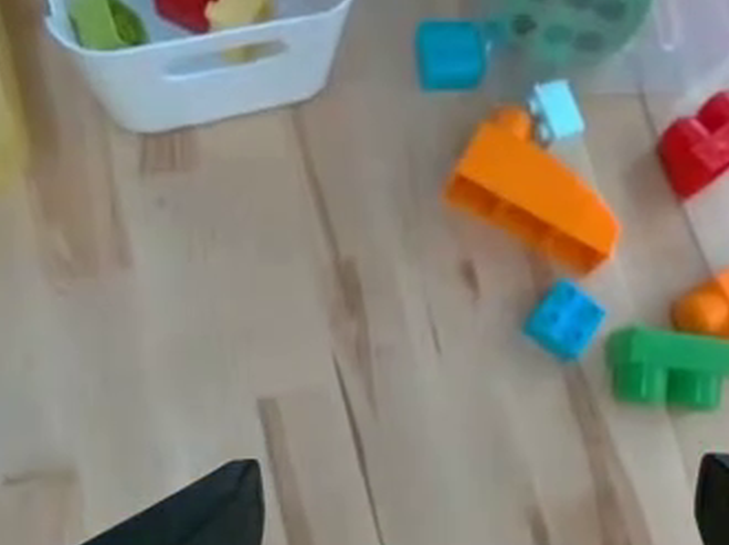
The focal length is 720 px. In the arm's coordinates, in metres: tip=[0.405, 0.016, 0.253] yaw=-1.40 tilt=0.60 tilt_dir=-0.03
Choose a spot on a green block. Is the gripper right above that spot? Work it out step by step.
Green block: pixel (670, 367)
Where the gripper would land: (379, 526)
Error right in the image ≈ 0.149 m
Error up in the image ≈ 0.083 m
Image right, in the arm's axes = (cos(yaw), sin(yaw)) = (cos(-1.40), sin(-1.40)) = (0.170, -0.985)
Image up, in the arm's axes = (-sin(yaw), cos(yaw)) = (0.985, 0.170)
Move = error right × image right + error up × image up = 0.149 × (0.170, -0.985) + 0.083 × (0.985, 0.170) = (0.107, -0.133) m
Goal = tip + move = (0.405, 0.016) + (0.107, -0.133) = (0.512, -0.117) m
Length of the move = √(0.107² + (-0.133)²) = 0.171 m
Lined up (within 0.02 m)? 0.171 ≥ 0.02, so no
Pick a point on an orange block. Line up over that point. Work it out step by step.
Orange block: pixel (513, 184)
Where the gripper would land: (379, 526)
Error right in the image ≈ 0.064 m
Error up in the image ≈ 0.177 m
Image right, in the arm's axes = (cos(yaw), sin(yaw)) = (cos(-1.40), sin(-1.40)) = (0.170, -0.985)
Image up, in the arm's axes = (-sin(yaw), cos(yaw)) = (0.985, 0.170)
Move = error right × image right + error up × image up = 0.064 × (0.170, -0.985) + 0.177 × (0.985, 0.170) = (0.185, -0.033) m
Goal = tip + move = (0.405, 0.016) + (0.185, -0.033) = (0.590, -0.017) m
Length of the move = √(0.185² + (-0.033)²) = 0.188 m
Lined up before moving (within 0.02 m)? 0.188 ≥ 0.02, so no
